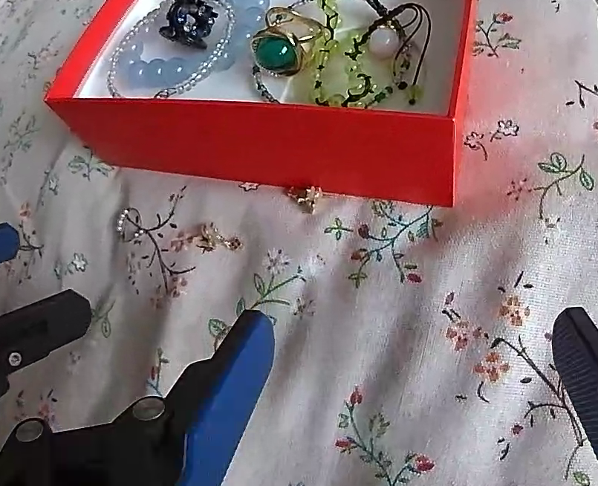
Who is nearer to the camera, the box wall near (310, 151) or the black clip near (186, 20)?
The box wall sits closer.
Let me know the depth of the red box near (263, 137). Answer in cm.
I'd estimate 16 cm.
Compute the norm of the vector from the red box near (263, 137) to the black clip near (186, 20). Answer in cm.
I get 7 cm.
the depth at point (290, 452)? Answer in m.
The depth is 0.16 m.
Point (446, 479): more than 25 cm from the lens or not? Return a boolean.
false
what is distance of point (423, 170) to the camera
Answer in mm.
Roughly 147 mm from the viewpoint.
